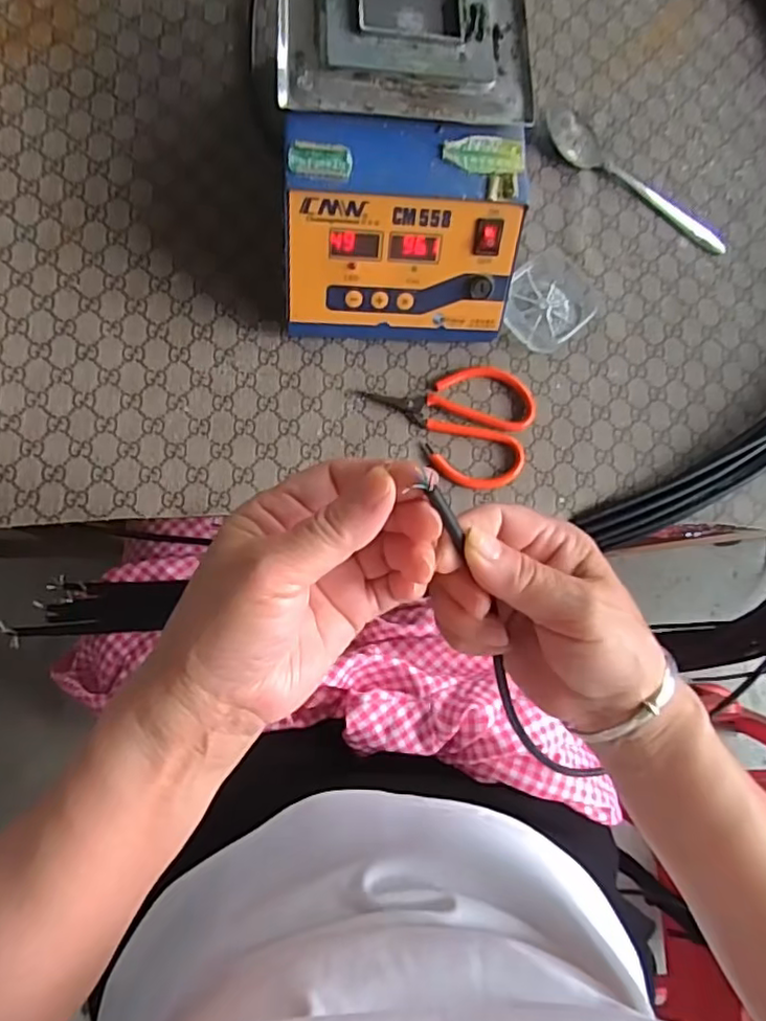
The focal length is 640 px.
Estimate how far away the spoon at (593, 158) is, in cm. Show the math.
Opposite edges: (548, 111), (713, 255)
Real size parallel to the image plane ≈ 16.0 cm
Apparent size = √((713 − 548)² + (255 − 111)²) = 219 px
Distance = focal length × real size / apparent size = 640 × 16.0 / 219 = 46.8 cm
